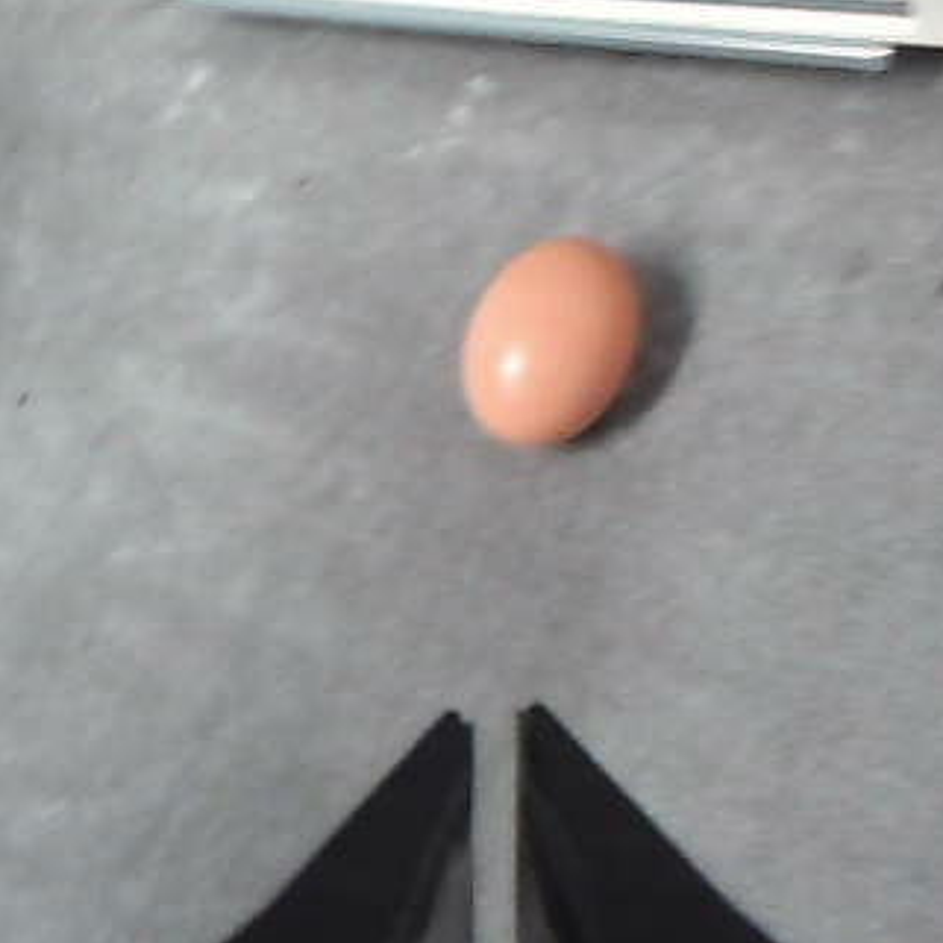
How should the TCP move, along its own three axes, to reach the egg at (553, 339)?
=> right by 0.6 inches / down by 1.0 inches / forward by 8.4 inches
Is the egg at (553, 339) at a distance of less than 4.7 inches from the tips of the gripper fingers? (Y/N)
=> N
